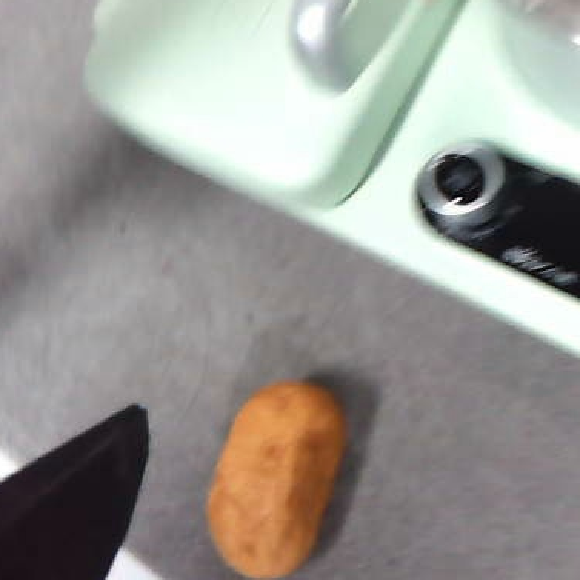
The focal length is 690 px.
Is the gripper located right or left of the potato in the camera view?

Right.

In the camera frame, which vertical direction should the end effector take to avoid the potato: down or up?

Up.

